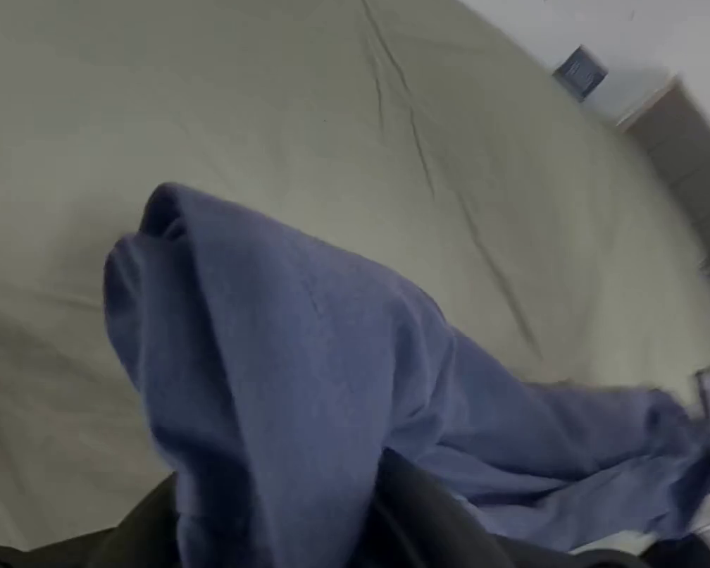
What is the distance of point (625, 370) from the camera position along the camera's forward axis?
308 millimetres

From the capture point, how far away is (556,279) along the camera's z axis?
12.23 inches

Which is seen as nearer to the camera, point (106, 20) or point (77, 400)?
point (77, 400)

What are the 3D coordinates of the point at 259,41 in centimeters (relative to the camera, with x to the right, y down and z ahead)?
(-7.9, -21.1, 29.9)

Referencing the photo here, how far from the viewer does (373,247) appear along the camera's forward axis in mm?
245

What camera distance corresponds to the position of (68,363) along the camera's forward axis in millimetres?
147

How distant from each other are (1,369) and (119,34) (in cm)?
27.0

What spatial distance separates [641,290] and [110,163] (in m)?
0.502

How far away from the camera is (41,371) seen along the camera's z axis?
0.457 ft

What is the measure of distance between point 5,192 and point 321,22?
339mm

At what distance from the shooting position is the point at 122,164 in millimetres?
198

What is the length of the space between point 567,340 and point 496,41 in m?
0.517

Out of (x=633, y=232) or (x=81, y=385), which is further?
(x=633, y=232)

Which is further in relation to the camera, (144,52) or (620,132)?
(620,132)

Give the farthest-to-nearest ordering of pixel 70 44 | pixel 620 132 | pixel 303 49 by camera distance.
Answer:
pixel 620 132 > pixel 303 49 > pixel 70 44

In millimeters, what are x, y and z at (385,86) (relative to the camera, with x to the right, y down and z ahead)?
(32, -180, 337)

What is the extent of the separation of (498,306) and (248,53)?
0.279 metres

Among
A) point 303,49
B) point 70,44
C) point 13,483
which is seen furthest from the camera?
point 303,49

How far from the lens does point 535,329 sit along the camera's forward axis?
0.275 meters

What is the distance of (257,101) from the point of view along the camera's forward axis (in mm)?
263

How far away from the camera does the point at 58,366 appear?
144 mm

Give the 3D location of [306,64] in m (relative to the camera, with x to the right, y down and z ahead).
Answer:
(-0.038, -0.189, 0.308)

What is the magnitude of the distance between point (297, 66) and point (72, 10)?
21.6cm
